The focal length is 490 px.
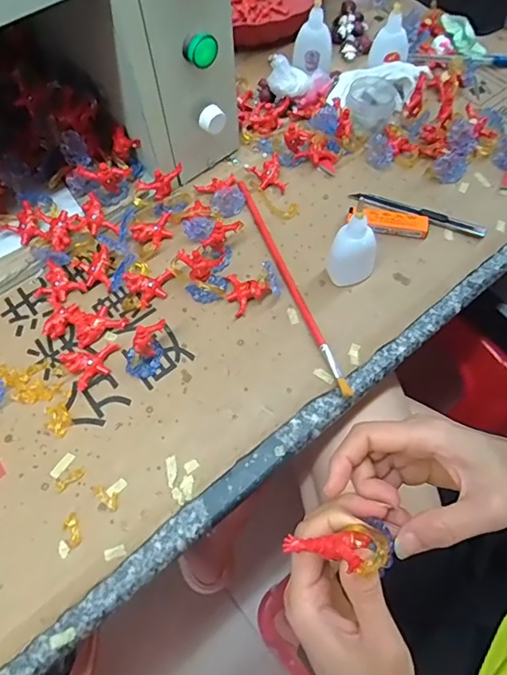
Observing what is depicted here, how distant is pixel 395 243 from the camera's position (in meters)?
0.492

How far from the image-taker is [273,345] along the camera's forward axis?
17.56 inches

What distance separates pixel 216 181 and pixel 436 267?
249 millimetres

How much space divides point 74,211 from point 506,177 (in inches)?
18.30

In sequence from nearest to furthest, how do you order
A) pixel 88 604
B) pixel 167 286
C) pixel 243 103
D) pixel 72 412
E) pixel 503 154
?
1. pixel 88 604
2. pixel 72 412
3. pixel 167 286
4. pixel 503 154
5. pixel 243 103

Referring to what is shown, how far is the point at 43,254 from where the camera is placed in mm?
464

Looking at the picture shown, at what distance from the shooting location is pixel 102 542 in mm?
377

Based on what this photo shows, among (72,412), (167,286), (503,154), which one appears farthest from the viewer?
(503,154)

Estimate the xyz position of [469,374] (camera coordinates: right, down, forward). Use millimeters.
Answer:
(353, 60, 802)

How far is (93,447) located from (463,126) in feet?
1.593

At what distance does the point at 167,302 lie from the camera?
1.538ft

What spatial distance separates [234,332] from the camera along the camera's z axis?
1.490 feet

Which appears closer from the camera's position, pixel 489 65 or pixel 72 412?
pixel 72 412

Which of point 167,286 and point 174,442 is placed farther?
point 167,286

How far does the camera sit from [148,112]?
44.8 centimetres

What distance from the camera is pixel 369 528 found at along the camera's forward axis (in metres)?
0.283

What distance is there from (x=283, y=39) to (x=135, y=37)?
301mm

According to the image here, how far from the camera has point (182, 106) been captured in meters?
0.466

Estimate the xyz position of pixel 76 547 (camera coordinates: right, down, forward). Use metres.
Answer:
(-0.134, 0.158, 0.376)

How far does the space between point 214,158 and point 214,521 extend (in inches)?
14.87

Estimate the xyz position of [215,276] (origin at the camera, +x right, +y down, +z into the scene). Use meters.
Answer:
(-0.037, -0.060, 0.476)

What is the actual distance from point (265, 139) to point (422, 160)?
0.177 meters
